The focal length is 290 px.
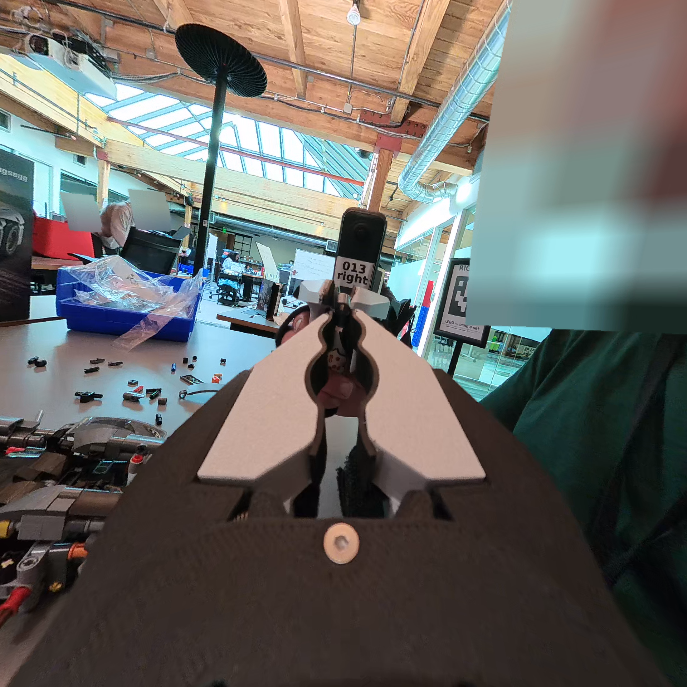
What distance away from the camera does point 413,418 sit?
7.7 cm

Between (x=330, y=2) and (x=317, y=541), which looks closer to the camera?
(x=317, y=541)

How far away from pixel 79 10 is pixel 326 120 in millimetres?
2917

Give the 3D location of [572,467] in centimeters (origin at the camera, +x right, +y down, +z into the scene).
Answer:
(21.0, 11.3, 26.4)

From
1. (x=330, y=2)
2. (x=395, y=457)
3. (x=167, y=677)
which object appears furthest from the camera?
(x=330, y=2)

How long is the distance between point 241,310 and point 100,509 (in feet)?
6.95

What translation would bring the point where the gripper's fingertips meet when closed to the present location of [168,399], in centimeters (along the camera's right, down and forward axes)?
(-21.5, 8.4, 20.2)

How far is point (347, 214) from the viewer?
0.28 meters

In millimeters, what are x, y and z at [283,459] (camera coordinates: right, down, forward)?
(-14, 27, 67)

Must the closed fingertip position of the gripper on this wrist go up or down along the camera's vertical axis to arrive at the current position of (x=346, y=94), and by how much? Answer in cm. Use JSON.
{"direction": "up", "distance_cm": 322.3}

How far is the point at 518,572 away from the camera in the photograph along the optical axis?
0.05m

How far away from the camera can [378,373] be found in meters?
0.09

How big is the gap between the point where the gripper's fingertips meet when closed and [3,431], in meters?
0.24

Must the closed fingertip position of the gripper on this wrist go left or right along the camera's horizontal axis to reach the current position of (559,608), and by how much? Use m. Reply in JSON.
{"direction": "right", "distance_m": 0.031}

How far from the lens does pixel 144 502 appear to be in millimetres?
59

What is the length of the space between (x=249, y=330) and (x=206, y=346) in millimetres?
1364

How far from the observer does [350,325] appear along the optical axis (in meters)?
0.14

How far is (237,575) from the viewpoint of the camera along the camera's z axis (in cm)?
4.5

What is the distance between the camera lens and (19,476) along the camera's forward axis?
0.16m

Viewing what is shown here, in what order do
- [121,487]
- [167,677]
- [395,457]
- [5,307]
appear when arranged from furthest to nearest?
[5,307] > [121,487] > [395,457] > [167,677]

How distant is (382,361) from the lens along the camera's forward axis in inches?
3.87

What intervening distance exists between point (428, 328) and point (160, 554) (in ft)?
15.73

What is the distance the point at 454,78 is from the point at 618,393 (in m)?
4.29

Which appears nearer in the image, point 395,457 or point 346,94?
point 395,457

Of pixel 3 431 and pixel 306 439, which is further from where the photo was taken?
pixel 3 431

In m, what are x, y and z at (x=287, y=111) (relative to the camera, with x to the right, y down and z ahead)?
(-0.742, -3.069, 3.819)

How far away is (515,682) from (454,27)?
4.05 meters
